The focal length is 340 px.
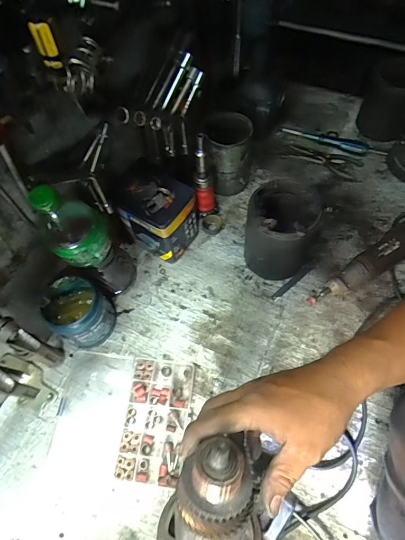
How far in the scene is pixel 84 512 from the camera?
0.47 metres

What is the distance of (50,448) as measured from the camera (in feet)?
1.68

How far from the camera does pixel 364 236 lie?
67.3 centimetres

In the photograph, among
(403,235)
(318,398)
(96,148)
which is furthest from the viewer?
(403,235)

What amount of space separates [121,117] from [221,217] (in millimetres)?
304

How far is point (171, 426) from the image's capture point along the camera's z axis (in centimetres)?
51.4

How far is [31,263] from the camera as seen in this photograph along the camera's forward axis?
0.48 m

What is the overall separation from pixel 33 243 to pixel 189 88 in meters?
0.32

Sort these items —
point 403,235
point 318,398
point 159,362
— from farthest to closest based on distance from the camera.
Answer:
point 403,235, point 159,362, point 318,398

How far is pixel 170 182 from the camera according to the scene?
1.855 ft

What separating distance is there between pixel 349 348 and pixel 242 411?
0.12 m

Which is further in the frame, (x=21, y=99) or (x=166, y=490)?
(x=166, y=490)

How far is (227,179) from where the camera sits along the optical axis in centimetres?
67.6

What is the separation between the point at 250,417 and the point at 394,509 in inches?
7.22

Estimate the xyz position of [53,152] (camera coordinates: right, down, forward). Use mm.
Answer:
(-189, -150, 433)

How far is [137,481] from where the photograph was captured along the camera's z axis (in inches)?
19.04

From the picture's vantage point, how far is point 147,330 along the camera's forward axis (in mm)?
590

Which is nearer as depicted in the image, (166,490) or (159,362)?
(166,490)

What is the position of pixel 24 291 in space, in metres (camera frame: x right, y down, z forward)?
(-0.258, 0.032, 0.493)

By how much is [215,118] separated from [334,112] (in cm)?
40.4

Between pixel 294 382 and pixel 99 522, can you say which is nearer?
pixel 294 382

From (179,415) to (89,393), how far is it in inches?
5.90

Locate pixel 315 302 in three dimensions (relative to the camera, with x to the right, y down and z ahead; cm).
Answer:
(19.8, 5.7, 59.4)
